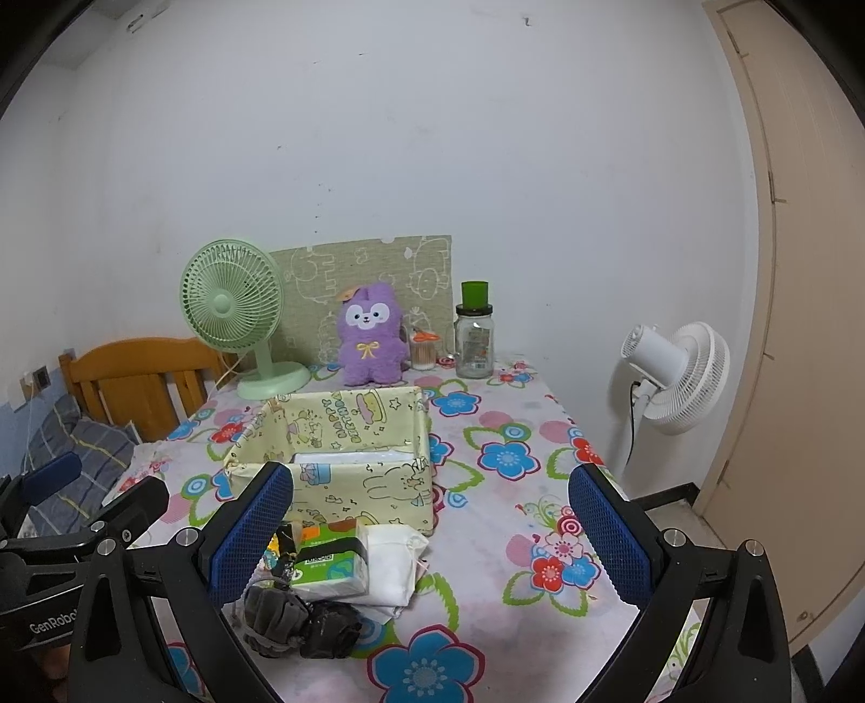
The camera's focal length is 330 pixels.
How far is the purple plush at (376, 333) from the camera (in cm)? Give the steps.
Physical span ≈ 12.1 cm
Edge pixels: (339, 336), (399, 332)
Span in the image = sqrt((399 - 339)^2 + (336 - 332)^2) = 60 px
Distance from the camera = focal length * physical span / span in the image = 330 * 12.1 / 60 = 66.5 cm
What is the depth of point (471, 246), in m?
0.695
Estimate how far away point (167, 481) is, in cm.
35.7
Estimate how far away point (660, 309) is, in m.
0.751
